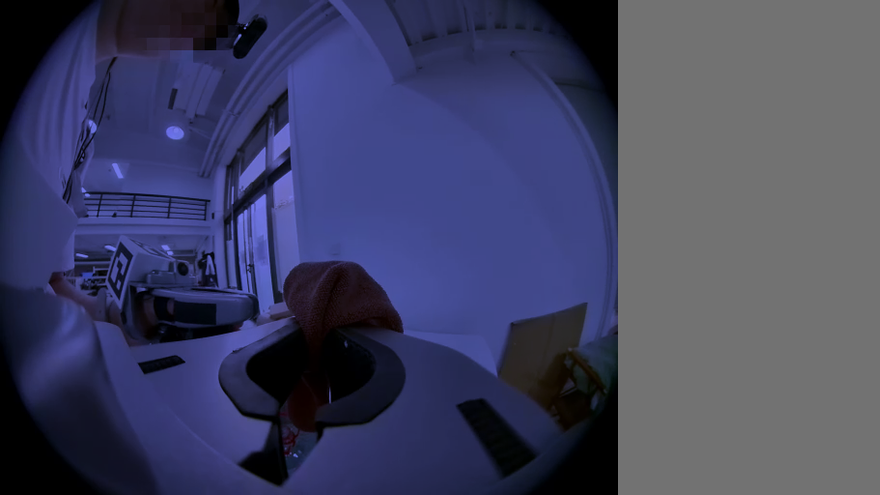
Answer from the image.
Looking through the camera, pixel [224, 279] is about 3.6 meters away.
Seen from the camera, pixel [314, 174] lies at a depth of 1.2 meters.
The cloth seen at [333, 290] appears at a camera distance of 0.1 meters.
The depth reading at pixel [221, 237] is 3.9 meters.
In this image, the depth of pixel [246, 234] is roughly 2.8 meters.
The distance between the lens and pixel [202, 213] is 4.2 meters.
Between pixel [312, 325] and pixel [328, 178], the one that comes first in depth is pixel [312, 325].
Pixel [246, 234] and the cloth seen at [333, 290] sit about 3.1 meters from each other.
